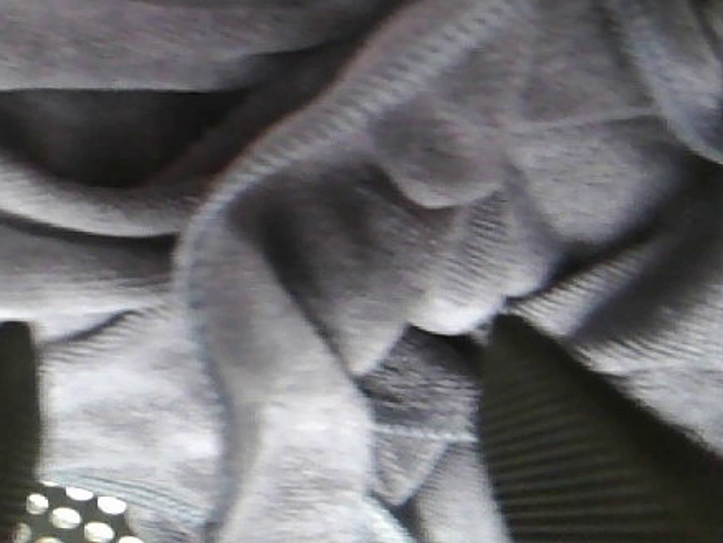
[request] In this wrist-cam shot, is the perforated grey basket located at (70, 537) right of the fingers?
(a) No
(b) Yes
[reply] (a) No
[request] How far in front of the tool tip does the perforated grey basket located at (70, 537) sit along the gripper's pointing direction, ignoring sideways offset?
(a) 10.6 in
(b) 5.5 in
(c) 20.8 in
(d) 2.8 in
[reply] (d) 2.8 in
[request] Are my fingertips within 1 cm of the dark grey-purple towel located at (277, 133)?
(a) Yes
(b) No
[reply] (b) No
